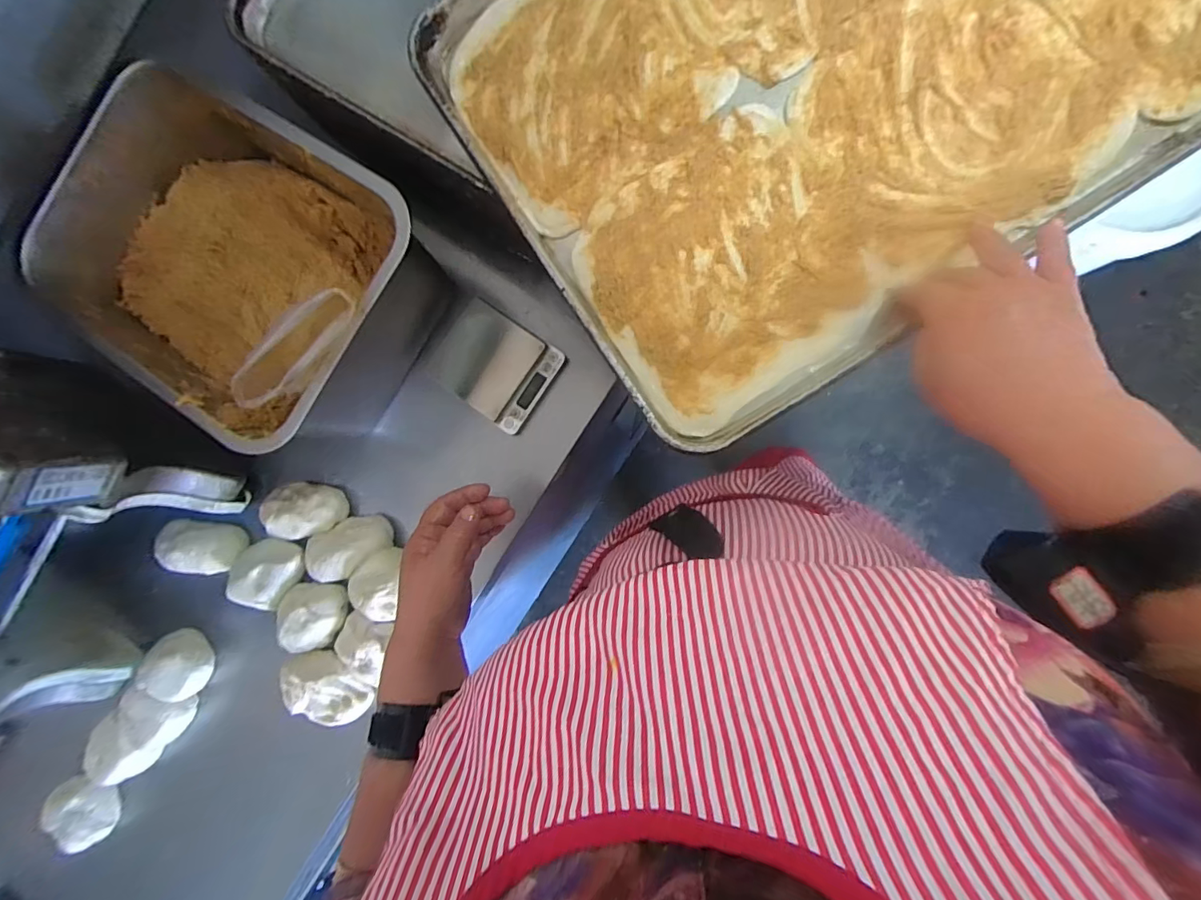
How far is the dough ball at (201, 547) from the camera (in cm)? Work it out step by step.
Opposite edges: (156, 535), (248, 546)
Real size ≈ 10.4 cm
Size in the image = sqrt((248 - 156)^2 + (546 - 535)^2) = 93 px
Focal length ≈ 510 px
Depth = focal length * real size / size in the image = 510 * 10.4 / 93 = 57.0 cm
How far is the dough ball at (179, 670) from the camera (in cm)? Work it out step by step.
Opposite edges: (136, 667), (215, 667)
Real size ≈ 8.6 cm
Size in the image = 215 - 136 = 79 px
Depth = focal length * real size / size in the image = 510 * 8.6 / 79 = 55.5 cm
